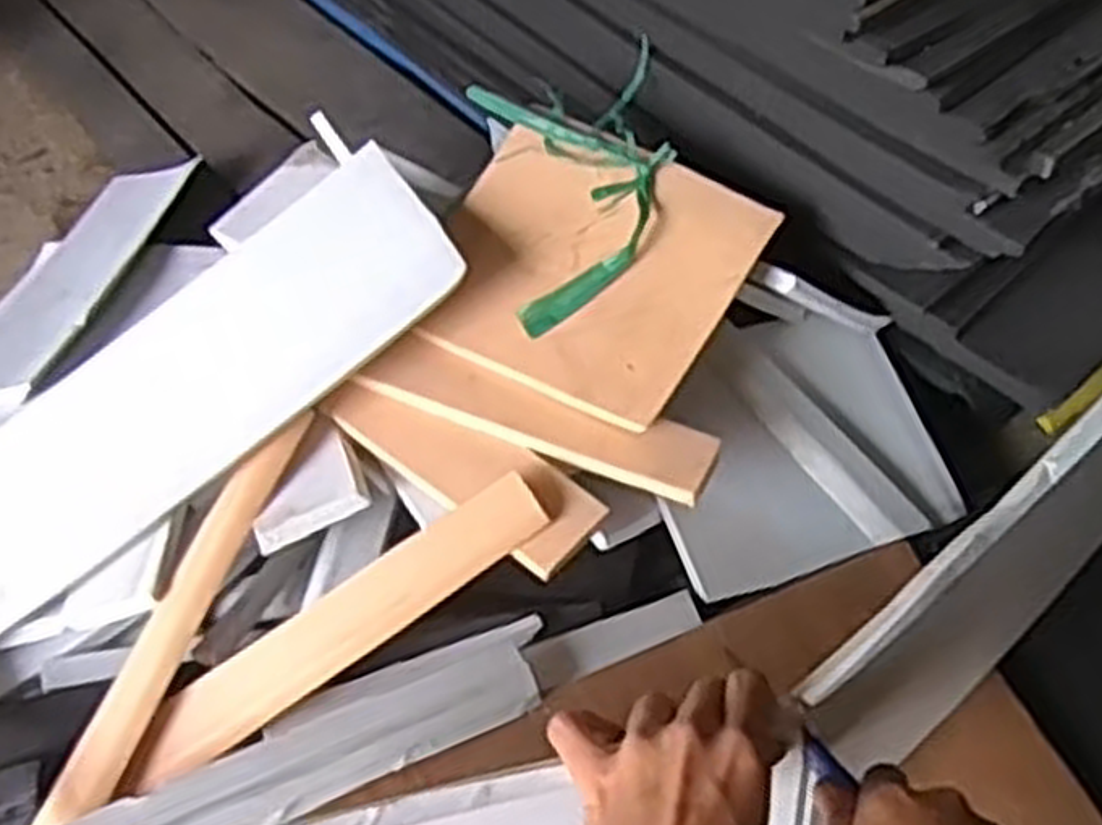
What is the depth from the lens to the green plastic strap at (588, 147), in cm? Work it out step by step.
Edges: (479, 85), (539, 338)
Physical size parallel to the image plane ≈ 16.7 cm
Size in pixels = √((539 − 479)² + (338 − 85)²) = 260 px
Focal length ≈ 1220 px
Depth = focal length × physical size ÷ size in pixels = 1220 × 16.7 ÷ 260 = 78.4 cm
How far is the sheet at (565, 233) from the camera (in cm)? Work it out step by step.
Edges: (459, 205), (714, 333)
Physical size parallel to the image plane ≈ 17.6 cm
Size in pixels = √((714 − 459)² + (333 − 205)²) = 285 px
Depth = focal length × physical size ÷ size in pixels = 1220 × 17.6 ÷ 285 = 75.3 cm
